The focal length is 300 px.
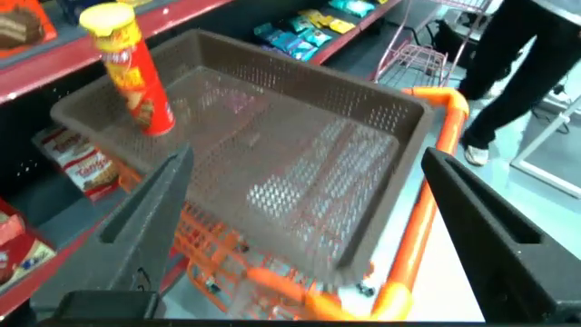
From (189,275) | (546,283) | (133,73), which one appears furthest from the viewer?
(189,275)

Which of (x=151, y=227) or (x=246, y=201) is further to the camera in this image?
(x=246, y=201)

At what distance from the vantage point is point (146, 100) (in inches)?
19.91

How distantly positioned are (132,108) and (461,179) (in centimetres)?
53.5

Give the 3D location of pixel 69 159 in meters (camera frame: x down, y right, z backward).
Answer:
(-0.004, -0.507, -0.679)

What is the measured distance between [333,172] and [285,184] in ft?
0.29

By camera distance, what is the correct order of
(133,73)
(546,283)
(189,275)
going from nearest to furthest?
(546,283), (133,73), (189,275)

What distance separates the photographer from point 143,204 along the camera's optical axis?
87 millimetres

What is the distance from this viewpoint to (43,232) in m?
0.71

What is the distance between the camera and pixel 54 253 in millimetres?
679

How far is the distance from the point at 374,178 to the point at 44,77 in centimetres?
58.0

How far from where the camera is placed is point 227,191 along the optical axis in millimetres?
486

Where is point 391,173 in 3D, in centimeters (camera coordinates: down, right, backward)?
(2.0, 17.8, -51.8)

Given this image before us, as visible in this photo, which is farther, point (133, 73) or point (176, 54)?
point (176, 54)

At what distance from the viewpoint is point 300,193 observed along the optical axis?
1.590 ft

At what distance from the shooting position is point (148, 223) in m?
0.08

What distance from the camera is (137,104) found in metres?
0.51

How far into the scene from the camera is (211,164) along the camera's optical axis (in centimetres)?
51.7

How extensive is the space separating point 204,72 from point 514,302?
2.270 feet

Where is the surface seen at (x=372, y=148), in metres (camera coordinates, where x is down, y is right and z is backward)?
(-0.024, 0.154, -0.550)

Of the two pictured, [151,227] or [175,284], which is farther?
[175,284]

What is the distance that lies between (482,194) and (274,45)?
126.4cm

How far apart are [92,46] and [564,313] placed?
68.0 centimetres
